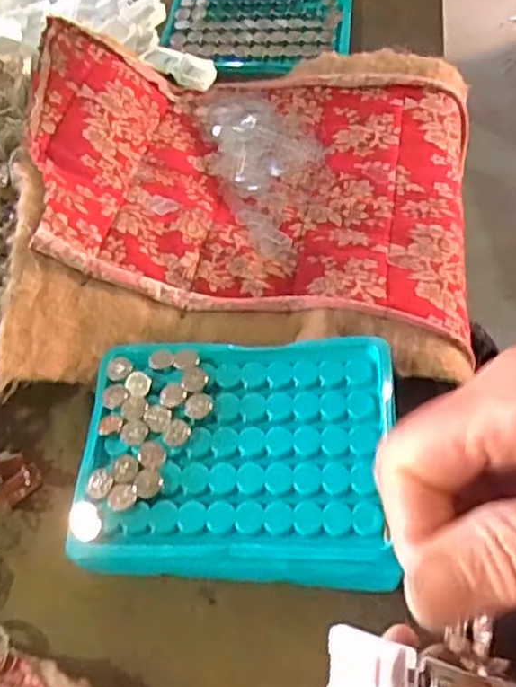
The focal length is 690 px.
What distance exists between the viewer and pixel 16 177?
1.151ft

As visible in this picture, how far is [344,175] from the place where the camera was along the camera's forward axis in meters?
0.395

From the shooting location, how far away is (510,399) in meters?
0.196

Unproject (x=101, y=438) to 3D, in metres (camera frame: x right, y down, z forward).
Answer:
(-0.067, 0.040, 0.300)

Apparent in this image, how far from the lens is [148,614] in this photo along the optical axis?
293 mm

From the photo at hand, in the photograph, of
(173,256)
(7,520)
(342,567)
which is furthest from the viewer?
(173,256)

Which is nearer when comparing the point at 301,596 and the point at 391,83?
the point at 301,596

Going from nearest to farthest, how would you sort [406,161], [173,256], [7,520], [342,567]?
[342,567] < [7,520] < [173,256] < [406,161]

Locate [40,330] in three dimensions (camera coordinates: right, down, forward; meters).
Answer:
(-0.101, -0.006, 0.322)

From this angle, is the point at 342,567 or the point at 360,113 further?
the point at 360,113

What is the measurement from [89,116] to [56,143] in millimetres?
28

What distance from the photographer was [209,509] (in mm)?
286

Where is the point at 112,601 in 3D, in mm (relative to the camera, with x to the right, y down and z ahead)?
(-60, 105, 296)

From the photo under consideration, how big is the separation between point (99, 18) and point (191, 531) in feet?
1.109

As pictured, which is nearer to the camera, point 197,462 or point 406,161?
point 197,462

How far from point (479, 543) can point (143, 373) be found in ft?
0.557

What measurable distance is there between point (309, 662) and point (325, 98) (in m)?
0.310

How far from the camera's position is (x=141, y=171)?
0.393 meters

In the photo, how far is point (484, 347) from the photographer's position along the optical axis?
0.444 m

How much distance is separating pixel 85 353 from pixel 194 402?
6.4 centimetres

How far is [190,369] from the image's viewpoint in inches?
12.33

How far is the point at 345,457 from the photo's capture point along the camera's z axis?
291 millimetres

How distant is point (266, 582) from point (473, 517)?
0.116m
